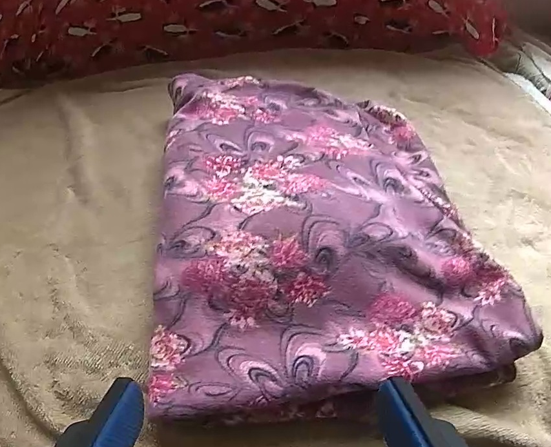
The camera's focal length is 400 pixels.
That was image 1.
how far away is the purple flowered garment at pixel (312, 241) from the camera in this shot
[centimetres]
~23.2 cm.
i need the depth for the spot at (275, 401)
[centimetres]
~18.3 cm.
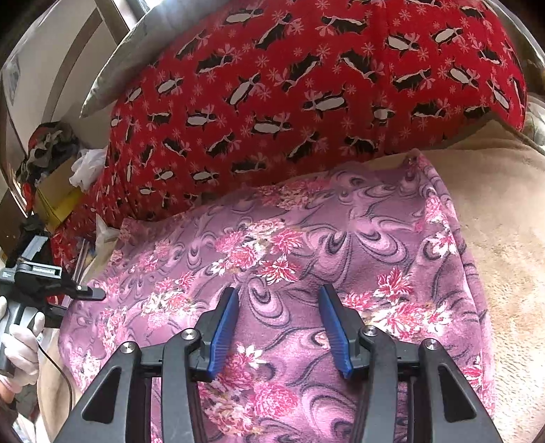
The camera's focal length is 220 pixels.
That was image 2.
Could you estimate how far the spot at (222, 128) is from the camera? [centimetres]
~28.6 cm.
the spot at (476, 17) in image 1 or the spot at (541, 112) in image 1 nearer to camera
The spot at (541, 112) in image 1.
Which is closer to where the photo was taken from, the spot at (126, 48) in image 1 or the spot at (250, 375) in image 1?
The spot at (250, 375) in image 1.
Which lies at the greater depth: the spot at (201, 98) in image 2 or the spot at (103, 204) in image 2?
The spot at (103, 204) in image 2.
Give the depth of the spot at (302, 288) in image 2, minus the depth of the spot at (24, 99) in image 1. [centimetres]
-41.0 cm.
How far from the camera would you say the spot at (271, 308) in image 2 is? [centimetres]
~11.0 cm.
